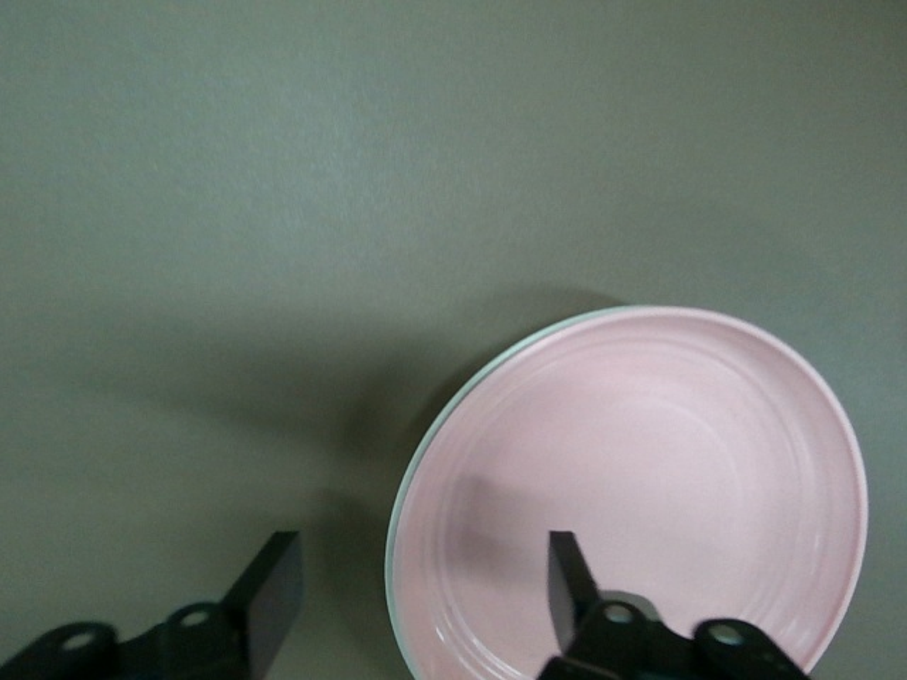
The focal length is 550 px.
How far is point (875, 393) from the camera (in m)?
0.26
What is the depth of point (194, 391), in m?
0.20
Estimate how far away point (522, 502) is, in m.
0.23
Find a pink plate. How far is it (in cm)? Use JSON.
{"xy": [638, 482], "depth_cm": 23.4}
